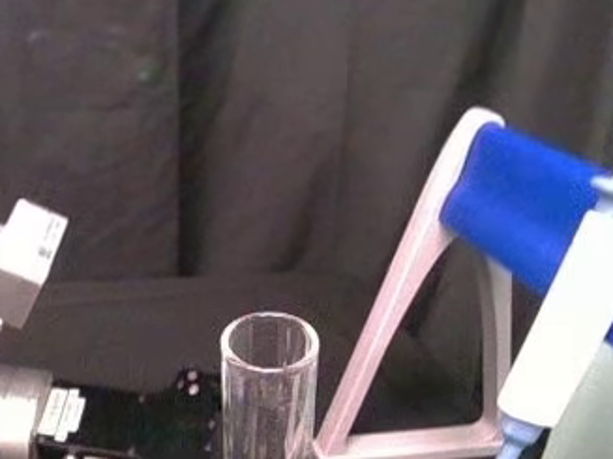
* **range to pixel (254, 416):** 12.3 cm
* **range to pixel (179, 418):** 40.7 cm
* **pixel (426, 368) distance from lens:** 72.4 cm
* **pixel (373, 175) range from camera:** 86.0 cm
